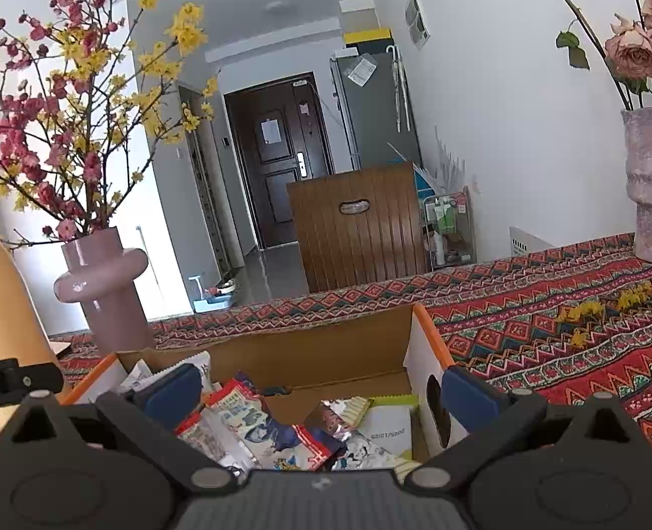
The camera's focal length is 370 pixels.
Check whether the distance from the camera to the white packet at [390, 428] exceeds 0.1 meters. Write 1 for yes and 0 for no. 1
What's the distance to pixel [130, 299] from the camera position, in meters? I'd estimate 0.460 meters.
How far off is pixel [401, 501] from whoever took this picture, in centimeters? Roughly 4.9 centimeters.
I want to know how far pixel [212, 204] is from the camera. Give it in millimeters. Pixel [212, 204] sits about 3627 millimeters away.
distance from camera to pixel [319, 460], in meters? It's 0.169 meters away.
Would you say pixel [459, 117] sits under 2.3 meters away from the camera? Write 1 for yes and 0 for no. 1
